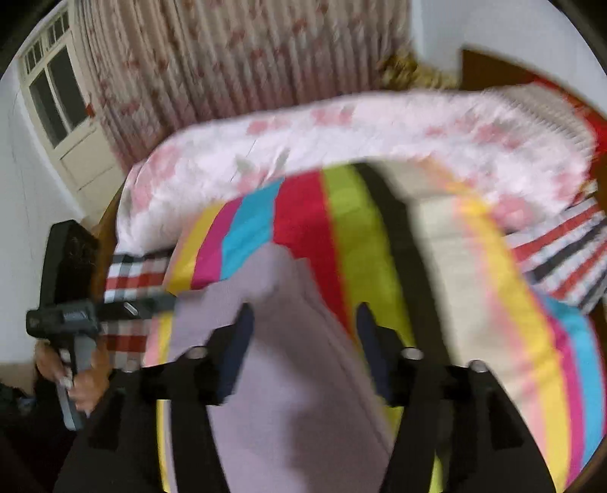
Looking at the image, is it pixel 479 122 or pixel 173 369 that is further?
pixel 479 122

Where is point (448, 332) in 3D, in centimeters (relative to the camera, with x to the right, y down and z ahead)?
(12.0, 6.9, 16.1)

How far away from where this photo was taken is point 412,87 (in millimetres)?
1070

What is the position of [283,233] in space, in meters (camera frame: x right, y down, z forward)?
(-0.023, -0.018, 0.240)

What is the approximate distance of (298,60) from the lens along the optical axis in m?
1.16

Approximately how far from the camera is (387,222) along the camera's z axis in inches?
8.47

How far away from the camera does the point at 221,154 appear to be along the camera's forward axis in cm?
48.9

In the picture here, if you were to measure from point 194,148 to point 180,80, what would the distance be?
1135mm

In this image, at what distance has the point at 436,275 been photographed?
186 millimetres

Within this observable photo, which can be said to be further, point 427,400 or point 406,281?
point 406,281

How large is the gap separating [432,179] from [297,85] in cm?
148.2

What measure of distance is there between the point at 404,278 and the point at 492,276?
0.11 metres

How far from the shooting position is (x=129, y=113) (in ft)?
3.50

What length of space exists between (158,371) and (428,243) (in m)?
0.23

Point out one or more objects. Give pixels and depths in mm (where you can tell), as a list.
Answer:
- lilac pants (288,372)
- curtain (228,57): 1046 mm
- pink flowered quilt (342,152): 454 mm
- door (65,110)

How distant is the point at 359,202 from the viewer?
0.24m

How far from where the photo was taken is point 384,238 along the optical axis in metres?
0.21

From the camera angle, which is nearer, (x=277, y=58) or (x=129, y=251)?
(x=129, y=251)
